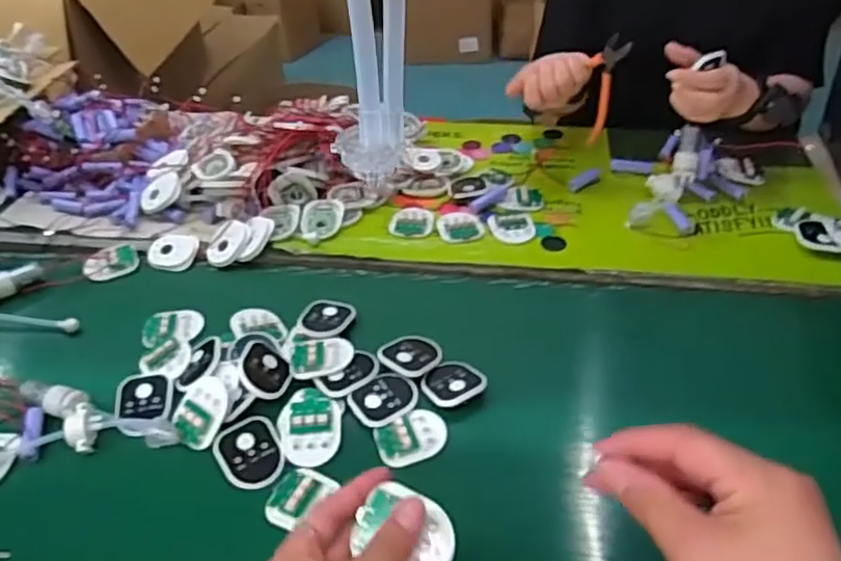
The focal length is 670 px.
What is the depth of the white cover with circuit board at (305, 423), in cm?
56.7
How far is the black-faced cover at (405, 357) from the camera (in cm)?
62.7
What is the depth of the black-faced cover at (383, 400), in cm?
58.3
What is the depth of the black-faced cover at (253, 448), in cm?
55.1
